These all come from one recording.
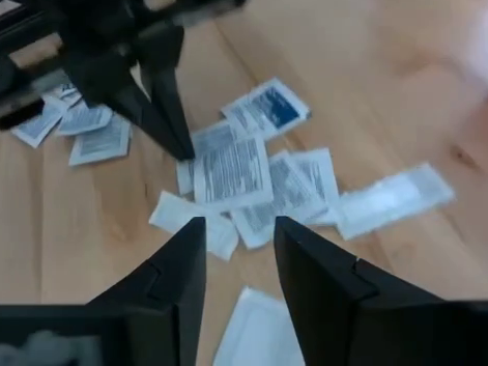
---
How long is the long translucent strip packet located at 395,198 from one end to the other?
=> Approx. 6.0 centimeters
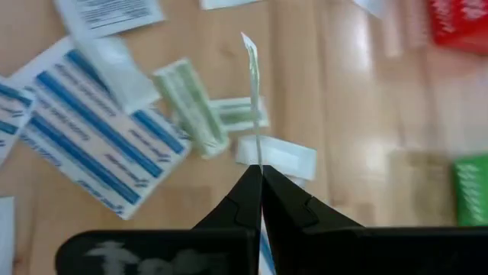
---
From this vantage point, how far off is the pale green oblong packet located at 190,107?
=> Approx. 15.1 centimeters
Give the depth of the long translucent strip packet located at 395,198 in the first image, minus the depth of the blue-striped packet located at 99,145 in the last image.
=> 4.9 centimeters
